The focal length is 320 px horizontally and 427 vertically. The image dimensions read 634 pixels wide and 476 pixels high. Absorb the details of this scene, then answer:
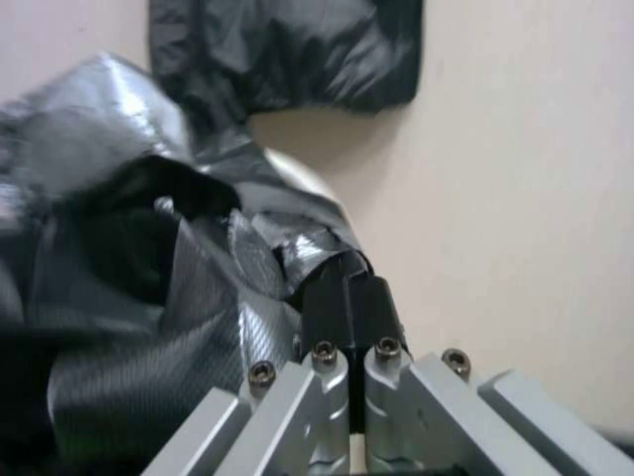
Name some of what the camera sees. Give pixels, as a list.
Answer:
- bag (133, 265)

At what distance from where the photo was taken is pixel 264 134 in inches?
18.50

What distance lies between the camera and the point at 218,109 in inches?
14.77

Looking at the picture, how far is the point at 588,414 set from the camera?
52.0 cm
